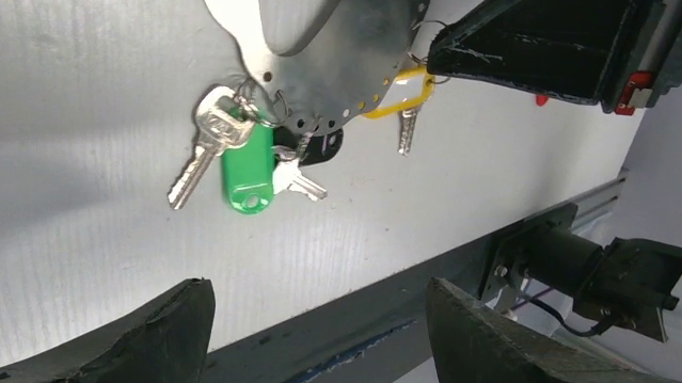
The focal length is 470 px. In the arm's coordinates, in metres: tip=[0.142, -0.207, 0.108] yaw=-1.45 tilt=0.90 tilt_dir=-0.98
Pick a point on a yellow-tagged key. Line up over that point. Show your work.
Yellow-tagged key: at (394, 96)
Going straight down, the gripper lands at: (182, 213)
Offset right in the image ≈ 0.126 m
Offset up in the image ≈ 0.028 m
Image right, in the arm's axes = (cos(yaw), sin(yaw)) = (cos(-1.45), sin(-1.45)) = (0.121, -0.993)
Image up, in the arm's axes = (-sin(yaw), cos(yaw)) = (0.993, 0.121)
Move = offset right × image right + offset up × image up = 0.126 × (0.121, -0.993) + 0.028 × (0.993, 0.121) = (0.043, -0.122) m
New position = tip + move = (0.142, -0.207) + (0.043, -0.122) = (0.185, -0.329) m
Length of the move = √(0.043² + (-0.122)²) = 0.129 m
Already lined up (within 0.02 m)? 0.129 ≥ 0.02, so no
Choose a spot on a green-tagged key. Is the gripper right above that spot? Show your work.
Green-tagged key: at (248, 162)
Going straight down, the gripper lands at: (182, 213)
Offset right in the image ≈ 0.028 m
Offset up in the image ≈ 0.017 m
Image right, in the arm's axes = (cos(yaw), sin(yaw)) = (cos(-1.45), sin(-1.45)) = (0.121, -0.993)
Image up, in the arm's axes = (-sin(yaw), cos(yaw)) = (0.993, 0.121)
Move = offset right × image right + offset up × image up = 0.028 × (0.121, -0.993) + 0.017 × (0.993, 0.121) = (0.020, -0.026) m
New position = tip + move = (0.142, -0.207) + (0.020, -0.026) = (0.162, -0.233) m
Length of the move = √(0.020² + (-0.026)²) = 0.033 m
Lined up (within 0.02 m)? 0.033 ≥ 0.02, so no
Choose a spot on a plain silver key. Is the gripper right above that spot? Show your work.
Plain silver key: at (200, 157)
Going straight down, the gripper lands at: (182, 213)
Offset right in the image ≈ 0.010 m
Offset up in the image ≈ 0.022 m
Image right, in the arm's axes = (cos(yaw), sin(yaw)) = (cos(-1.45), sin(-1.45)) = (0.121, -0.993)
Image up, in the arm's axes = (-sin(yaw), cos(yaw)) = (0.993, 0.121)
Move = offset right × image right + offset up × image up = 0.010 × (0.121, -0.993) + 0.022 × (0.993, 0.121) = (0.023, -0.007) m
New position = tip + move = (0.142, -0.207) + (0.023, -0.007) = (0.165, -0.214) m
Length of the move = √(0.023² + (-0.007)²) = 0.024 m
Lined up (within 0.02 m)? 0.024 ≥ 0.02, so no
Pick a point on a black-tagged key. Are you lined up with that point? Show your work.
Black-tagged key: at (317, 146)
Going straight down, the gripper lands at: (182, 213)
Offset right in the image ≈ 0.072 m
Offset up in the image ≈ 0.012 m
Image right, in the arm's axes = (cos(yaw), sin(yaw)) = (cos(-1.45), sin(-1.45)) = (0.121, -0.993)
Image up, in the arm's axes = (-sin(yaw), cos(yaw)) = (0.993, 0.121)
Move = offset right × image right + offset up × image up = 0.072 × (0.121, -0.993) + 0.012 × (0.993, 0.121) = (0.021, -0.070) m
New position = tip + move = (0.142, -0.207) + (0.021, -0.070) = (0.163, -0.277) m
Length of the move = √(0.021² + (-0.070)²) = 0.073 m
Lined up (within 0.02 m)? 0.073 ≥ 0.02, so no
